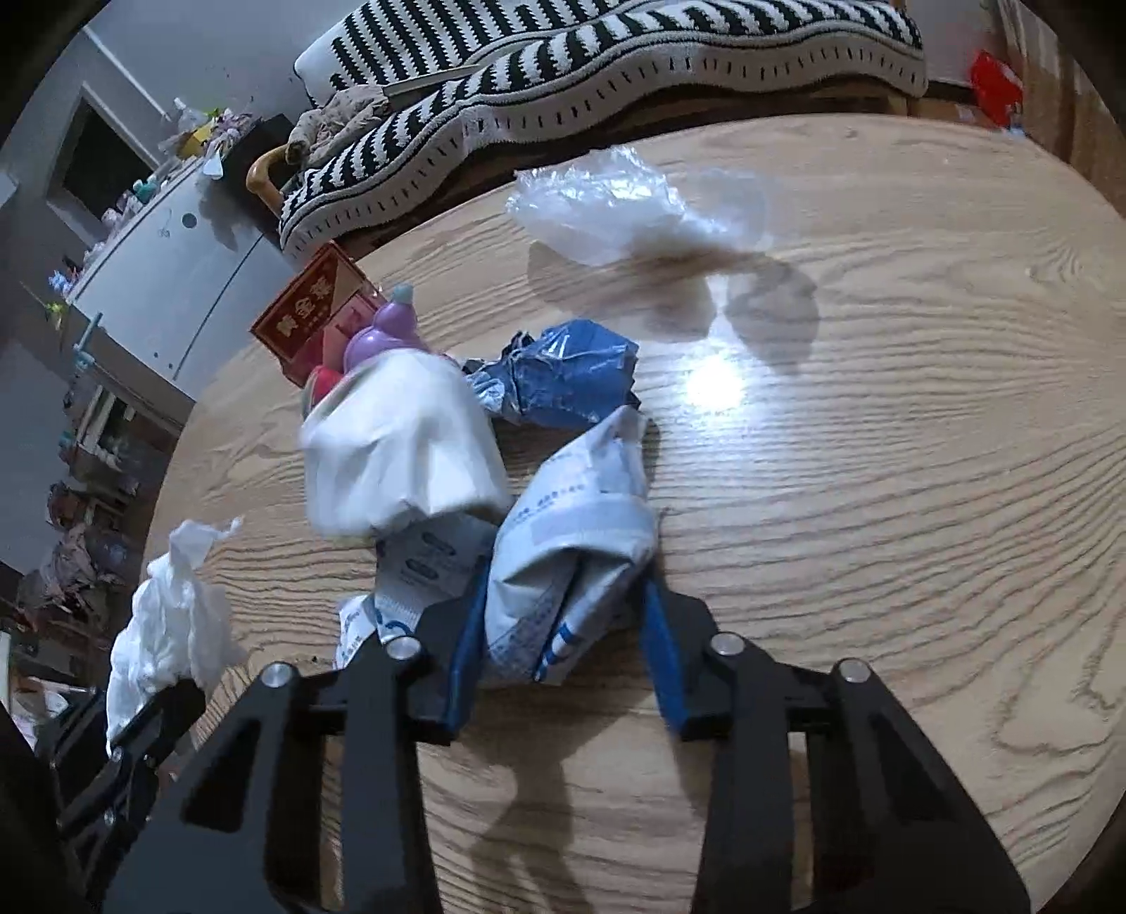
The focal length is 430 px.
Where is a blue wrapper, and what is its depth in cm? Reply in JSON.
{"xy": [564, 380], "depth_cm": 13.6}
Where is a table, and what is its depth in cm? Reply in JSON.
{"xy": [880, 458], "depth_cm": 11.7}
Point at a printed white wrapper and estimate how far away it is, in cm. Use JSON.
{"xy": [571, 563], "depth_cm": 9.9}
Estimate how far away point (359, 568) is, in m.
0.185
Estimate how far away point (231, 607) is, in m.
0.222
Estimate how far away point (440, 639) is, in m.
0.083
